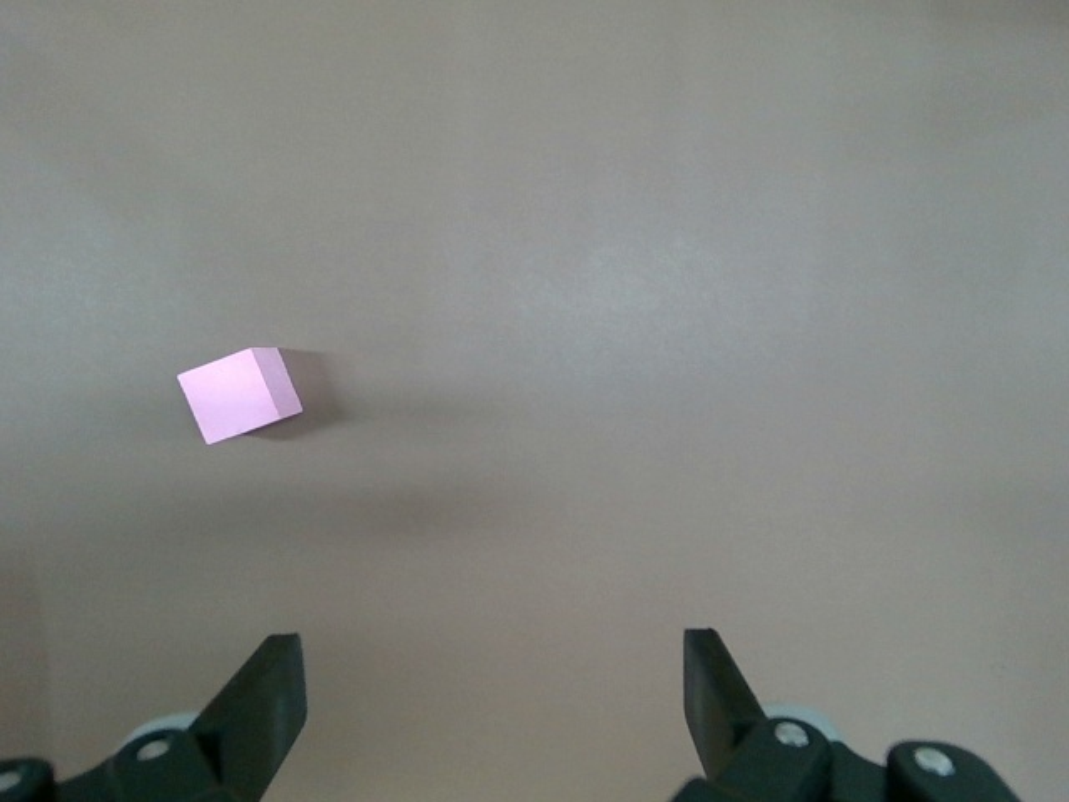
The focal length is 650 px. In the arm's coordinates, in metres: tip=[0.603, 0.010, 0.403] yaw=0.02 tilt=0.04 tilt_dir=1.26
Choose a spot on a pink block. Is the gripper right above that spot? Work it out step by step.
Pink block: at (243, 391)
Where the gripper would land: (516, 434)
Offset right in the picture ~ -0.209 m
Offset up in the picture ~ 0.044 m
Picture right, in the arm's axes = (cos(yaw), sin(yaw)) = (cos(0.02), sin(0.02)) = (1.000, 0.020)
Picture up, in the arm's axes = (-sin(yaw), cos(yaw)) = (-0.020, 1.000)
Move = offset right * picture right + offset up * picture up = -0.209 * (1.000, 0.020) + 0.044 * (-0.020, 1.000) = (-0.210, 0.040) m
New position = tip + move = (0.603, 0.010) + (-0.210, 0.040) = (0.393, 0.050) m
Distance to move = sqrt((-0.210)**2 + 0.040**2) = 0.214 m
Lined up (within 0.02 m)? 0.214 >= 0.02, so no
